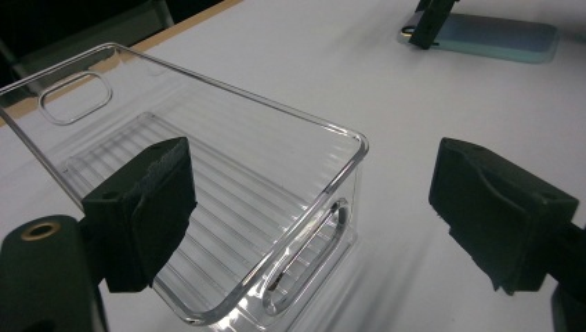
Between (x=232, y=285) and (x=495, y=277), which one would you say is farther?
(x=232, y=285)

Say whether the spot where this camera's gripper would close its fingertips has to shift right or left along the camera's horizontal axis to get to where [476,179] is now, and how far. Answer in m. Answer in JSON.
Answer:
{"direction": "right", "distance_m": 0.042}

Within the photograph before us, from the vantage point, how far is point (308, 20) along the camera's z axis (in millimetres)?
438

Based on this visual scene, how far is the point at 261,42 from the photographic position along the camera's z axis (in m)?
0.40

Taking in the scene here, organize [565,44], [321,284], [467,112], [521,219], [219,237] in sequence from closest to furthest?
[521,219], [321,284], [219,237], [467,112], [565,44]

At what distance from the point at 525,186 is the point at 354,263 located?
0.12m

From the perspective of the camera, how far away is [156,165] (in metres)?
0.08

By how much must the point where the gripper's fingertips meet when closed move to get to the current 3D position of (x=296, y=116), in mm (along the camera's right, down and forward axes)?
(-3, -21, 46)

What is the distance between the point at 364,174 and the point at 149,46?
434 millimetres

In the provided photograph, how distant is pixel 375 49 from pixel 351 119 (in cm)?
13.7

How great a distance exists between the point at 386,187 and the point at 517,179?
0.465 ft

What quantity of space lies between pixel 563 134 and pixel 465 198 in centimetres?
22.2

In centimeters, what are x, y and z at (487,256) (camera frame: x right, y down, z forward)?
(4.9, 2.3, 7.6)

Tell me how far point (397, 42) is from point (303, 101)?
0.16m

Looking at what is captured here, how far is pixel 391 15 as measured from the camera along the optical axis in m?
0.41

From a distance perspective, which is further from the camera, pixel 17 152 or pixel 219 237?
pixel 17 152

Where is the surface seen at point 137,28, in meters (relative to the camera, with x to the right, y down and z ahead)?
(-0.847, -0.749, 1.619)

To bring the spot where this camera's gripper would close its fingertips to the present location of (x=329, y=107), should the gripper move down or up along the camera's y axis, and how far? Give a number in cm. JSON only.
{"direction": "up", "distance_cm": 5.1}

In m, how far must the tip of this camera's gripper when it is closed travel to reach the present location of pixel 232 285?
0.10

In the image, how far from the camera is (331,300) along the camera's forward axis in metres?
0.16

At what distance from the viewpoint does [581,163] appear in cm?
20.8

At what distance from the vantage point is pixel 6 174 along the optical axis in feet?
0.89

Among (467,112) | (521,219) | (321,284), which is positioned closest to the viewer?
(521,219)

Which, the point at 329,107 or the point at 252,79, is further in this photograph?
the point at 252,79

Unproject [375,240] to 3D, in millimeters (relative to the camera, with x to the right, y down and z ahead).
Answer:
(50, 45, 183)

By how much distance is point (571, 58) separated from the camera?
0.987 ft

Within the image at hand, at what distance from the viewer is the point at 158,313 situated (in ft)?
0.55
